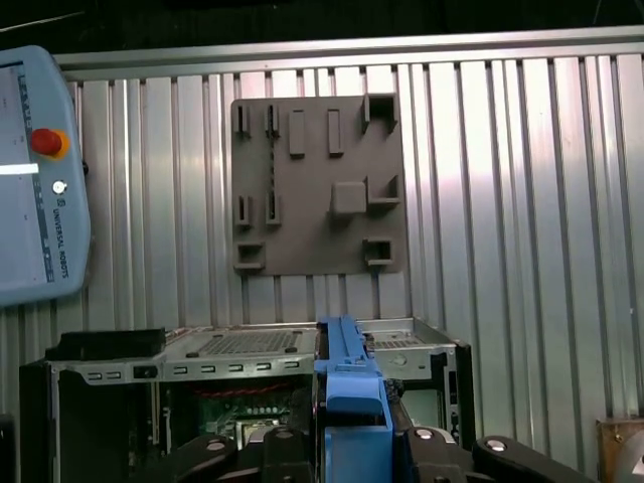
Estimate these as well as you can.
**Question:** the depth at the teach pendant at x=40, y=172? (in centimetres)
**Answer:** around 45.2 cm

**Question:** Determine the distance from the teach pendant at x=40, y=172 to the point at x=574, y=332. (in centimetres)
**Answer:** around 66.1 cm

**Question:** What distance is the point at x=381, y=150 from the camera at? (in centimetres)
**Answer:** around 48.6 cm

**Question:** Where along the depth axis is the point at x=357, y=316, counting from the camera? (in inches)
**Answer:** around 19.0 in

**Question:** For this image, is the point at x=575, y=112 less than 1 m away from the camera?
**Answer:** yes

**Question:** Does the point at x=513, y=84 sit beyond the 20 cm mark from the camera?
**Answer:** yes

